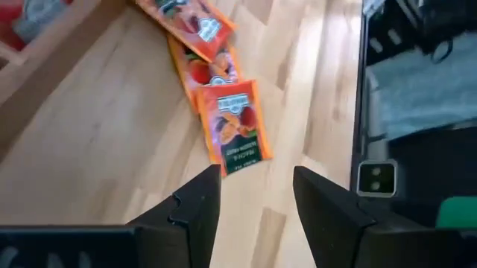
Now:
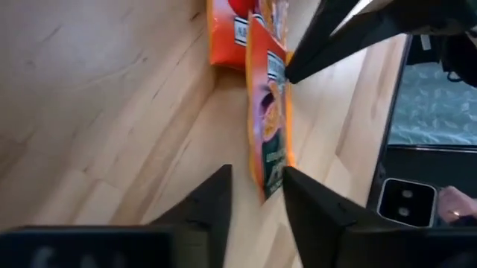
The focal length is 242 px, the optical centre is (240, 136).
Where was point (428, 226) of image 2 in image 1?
[393, 194]
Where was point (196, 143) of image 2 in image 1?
[193, 161]
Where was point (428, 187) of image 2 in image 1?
[390, 164]
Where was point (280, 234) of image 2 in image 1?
[265, 212]
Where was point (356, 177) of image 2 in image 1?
[331, 167]
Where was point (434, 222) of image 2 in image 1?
[397, 190]
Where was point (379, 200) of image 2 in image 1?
[357, 182]
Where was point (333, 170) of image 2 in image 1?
[304, 164]
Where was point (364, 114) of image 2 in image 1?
[326, 119]
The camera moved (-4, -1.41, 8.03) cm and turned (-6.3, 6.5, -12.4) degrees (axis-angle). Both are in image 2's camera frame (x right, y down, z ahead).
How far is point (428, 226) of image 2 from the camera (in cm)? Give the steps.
Match in image 1: (393, 194)
Lens distortion: small
With the camera's turn undone = (393, 194) rotated by (6.3, -6.5, 12.4) degrees = (342, 190)
Disparity in x = 342 - 428 = -86 px
Pixels from centre = 342 - 240 = 102 px
Depth = (focal length · move right - pixels from centre · move ahead) / disparity = (242 · (-4) - 102 · 8.03) / (-86) = (-968 - 819.06) / (-86) = -1787.06 / (-86) = 20.8 cm
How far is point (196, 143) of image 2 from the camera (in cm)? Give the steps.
Match in image 1: (193, 161)
Lens distortion: small
With the camera's turn undone = (193, 161) rotated by (6.3, -6.5, 12.4) degrees = (163, 121)
Disparity in x = 163 - 196 = -33 px
Pixels from centre = 163 - 240 = -77 px
Depth = (focal length · move right - pixels from centre · move ahead) / disparity = (242 · (-4) - (-77) · 8.03) / (-33) = (-968 - (-618.31)) / (-33) = -349.69 / (-33) = 10.6 cm
